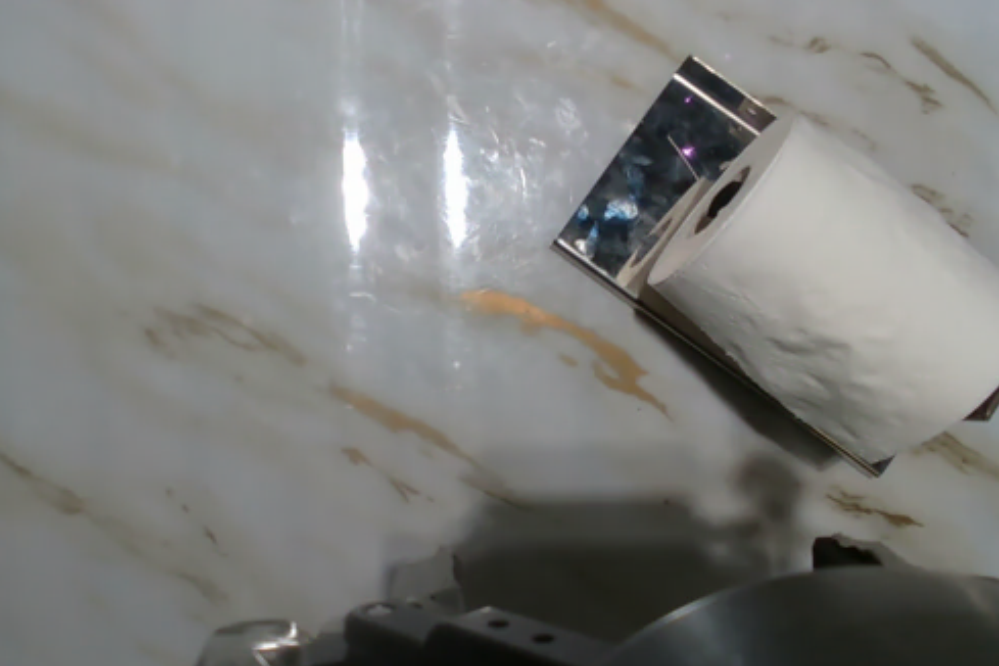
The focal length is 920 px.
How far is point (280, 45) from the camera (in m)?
0.421
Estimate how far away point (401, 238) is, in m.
0.423
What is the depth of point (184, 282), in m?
0.423
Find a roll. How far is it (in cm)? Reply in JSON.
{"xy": [816, 268], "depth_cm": 31.3}
